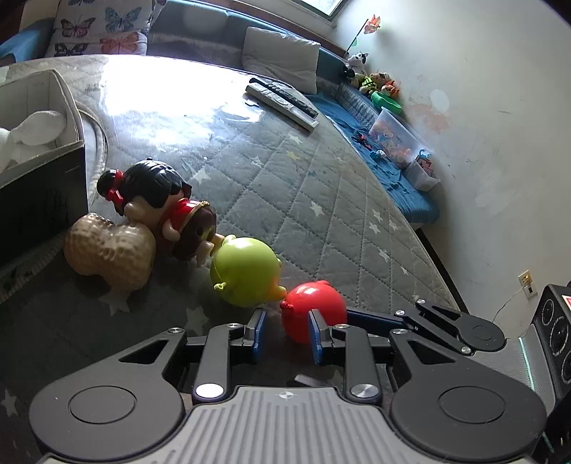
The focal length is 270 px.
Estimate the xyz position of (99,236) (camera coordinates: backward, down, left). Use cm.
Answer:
(-13.4, -0.8, 11.7)

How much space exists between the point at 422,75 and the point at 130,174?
2270mm

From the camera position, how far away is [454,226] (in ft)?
5.361

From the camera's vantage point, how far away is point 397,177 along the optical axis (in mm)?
1517

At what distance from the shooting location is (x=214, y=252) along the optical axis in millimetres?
183

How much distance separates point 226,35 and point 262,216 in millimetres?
1810

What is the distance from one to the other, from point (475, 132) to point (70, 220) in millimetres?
2076

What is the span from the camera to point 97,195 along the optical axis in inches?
7.20

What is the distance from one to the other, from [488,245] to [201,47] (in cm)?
234.4

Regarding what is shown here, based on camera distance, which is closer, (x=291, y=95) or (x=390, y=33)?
(x=291, y=95)

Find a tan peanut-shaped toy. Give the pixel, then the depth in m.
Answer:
(110, 250), 0.133 m

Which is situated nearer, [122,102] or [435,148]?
[122,102]

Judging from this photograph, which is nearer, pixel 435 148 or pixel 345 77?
pixel 435 148

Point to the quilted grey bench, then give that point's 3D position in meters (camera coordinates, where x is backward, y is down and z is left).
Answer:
(321,199), at (-0.344, -0.066, -0.044)

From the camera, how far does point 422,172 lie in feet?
5.078

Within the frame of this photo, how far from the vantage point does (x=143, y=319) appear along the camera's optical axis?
15.6cm

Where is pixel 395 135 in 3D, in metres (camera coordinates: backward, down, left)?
(-1.591, -0.784, -0.739)

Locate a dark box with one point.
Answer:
(40, 159)

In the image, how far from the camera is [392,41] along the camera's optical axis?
1.669 meters

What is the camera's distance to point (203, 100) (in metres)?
0.357
